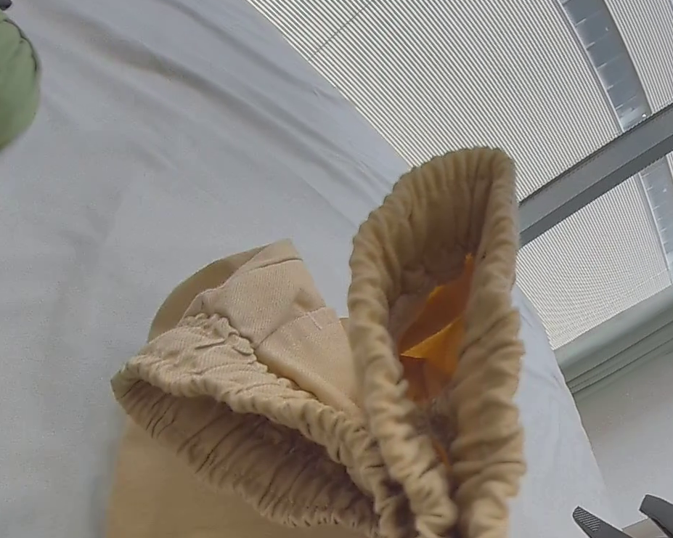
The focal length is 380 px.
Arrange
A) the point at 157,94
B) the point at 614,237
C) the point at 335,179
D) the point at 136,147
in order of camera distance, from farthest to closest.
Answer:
the point at 614,237 > the point at 335,179 > the point at 157,94 > the point at 136,147

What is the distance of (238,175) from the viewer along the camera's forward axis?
40.6 centimetres

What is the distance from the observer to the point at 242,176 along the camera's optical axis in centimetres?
41.0

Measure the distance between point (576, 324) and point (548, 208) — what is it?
25.77 inches

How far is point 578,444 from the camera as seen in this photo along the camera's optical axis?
30.71 inches

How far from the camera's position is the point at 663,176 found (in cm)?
111.4

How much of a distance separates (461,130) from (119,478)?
132.2 cm

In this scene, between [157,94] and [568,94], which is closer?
[157,94]

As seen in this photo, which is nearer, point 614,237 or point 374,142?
point 374,142

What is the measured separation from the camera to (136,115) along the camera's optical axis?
34.4cm

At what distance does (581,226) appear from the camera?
128.5 centimetres

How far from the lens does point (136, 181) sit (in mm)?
301

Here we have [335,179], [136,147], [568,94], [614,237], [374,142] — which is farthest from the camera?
[614,237]

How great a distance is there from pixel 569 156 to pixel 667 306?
2.833 feet

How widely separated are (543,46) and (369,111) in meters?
0.593

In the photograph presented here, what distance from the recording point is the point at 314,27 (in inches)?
42.00

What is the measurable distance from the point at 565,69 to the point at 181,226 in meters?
1.313

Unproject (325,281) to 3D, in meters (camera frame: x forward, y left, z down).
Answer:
(0.398, 0.011, 0.012)

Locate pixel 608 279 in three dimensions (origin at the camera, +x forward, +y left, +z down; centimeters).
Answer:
(139.2, -118.0, -0.3)

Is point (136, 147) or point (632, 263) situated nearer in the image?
point (136, 147)

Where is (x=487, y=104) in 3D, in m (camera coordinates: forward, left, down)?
(1.172, -0.467, -0.566)

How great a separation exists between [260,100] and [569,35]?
1063mm

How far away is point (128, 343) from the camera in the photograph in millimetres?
218
